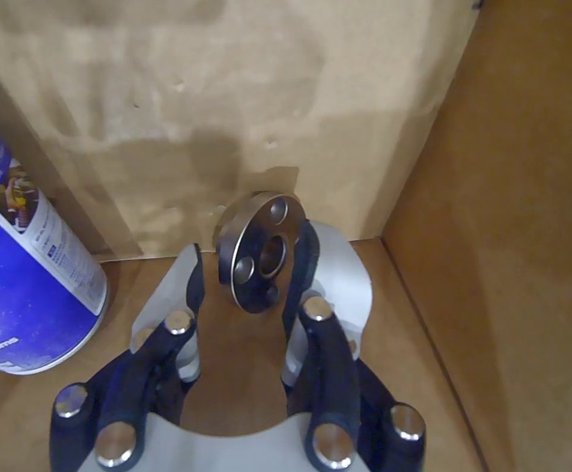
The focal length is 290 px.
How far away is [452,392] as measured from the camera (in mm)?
122

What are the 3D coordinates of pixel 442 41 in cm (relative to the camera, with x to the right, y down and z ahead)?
(5.0, -6.2, 9.9)

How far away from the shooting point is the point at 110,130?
97 millimetres

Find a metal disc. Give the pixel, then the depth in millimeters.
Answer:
(255, 253), 121 millimeters

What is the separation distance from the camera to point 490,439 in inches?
4.20

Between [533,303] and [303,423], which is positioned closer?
[303,423]

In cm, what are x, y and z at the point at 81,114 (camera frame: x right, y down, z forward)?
(-7.2, -4.3, 9.1)

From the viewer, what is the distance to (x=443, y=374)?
0.13 metres

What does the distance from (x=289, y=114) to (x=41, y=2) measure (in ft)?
0.27

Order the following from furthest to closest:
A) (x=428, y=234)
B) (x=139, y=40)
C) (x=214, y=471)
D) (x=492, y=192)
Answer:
(x=428, y=234), (x=492, y=192), (x=139, y=40), (x=214, y=471)

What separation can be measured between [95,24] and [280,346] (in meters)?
0.14

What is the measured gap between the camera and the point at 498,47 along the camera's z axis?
0.09m

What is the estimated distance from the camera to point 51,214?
9.7cm

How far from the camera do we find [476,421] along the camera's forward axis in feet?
0.37

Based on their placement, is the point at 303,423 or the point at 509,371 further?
the point at 509,371

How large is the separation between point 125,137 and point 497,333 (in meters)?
0.15

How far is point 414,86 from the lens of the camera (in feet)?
0.36
